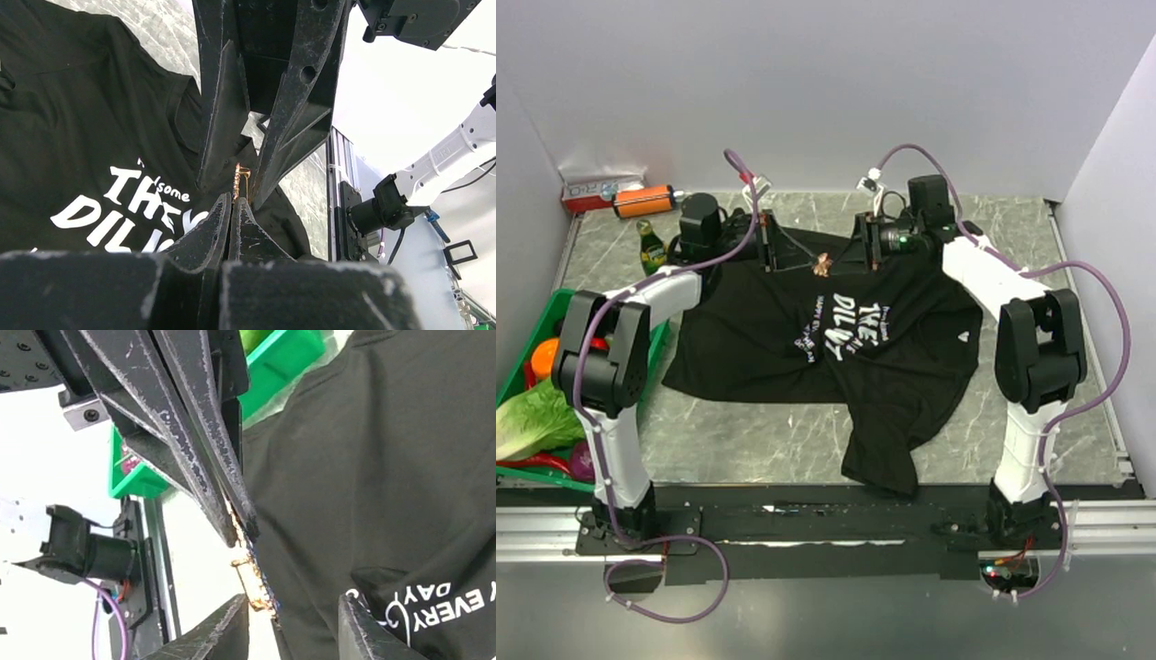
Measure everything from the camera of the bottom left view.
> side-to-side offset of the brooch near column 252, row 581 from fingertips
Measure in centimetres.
1.4 centimetres to the left.
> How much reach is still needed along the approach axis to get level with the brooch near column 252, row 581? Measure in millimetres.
Around 7 millimetres.
